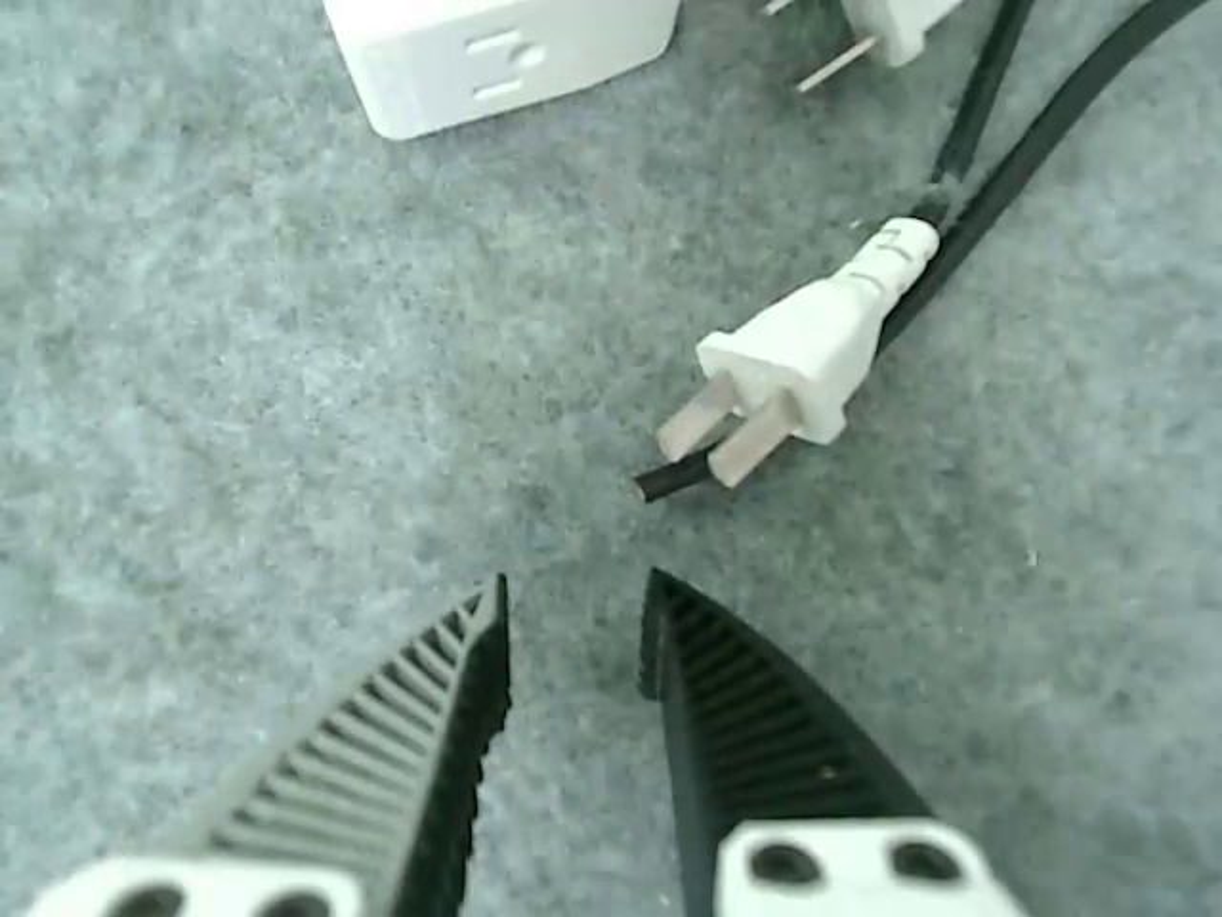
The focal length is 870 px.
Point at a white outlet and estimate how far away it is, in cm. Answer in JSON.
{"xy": [501, 46], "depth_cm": 11.0}
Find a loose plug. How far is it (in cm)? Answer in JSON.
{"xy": [812, 365], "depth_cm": 10.8}
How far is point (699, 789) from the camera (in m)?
0.08
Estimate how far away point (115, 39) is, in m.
0.12
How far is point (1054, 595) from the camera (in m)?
0.12
